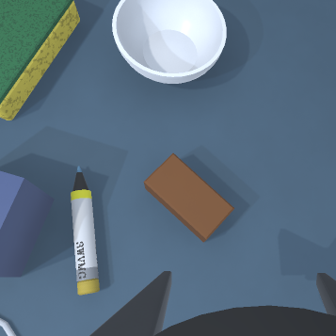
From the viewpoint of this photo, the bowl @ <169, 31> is 0.324m away.
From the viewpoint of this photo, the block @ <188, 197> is 0.257m away.
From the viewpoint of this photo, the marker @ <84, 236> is 0.259m away.
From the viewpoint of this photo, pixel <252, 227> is 0.275m away.
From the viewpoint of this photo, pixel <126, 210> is 0.279m away.
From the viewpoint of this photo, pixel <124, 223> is 0.276m away.
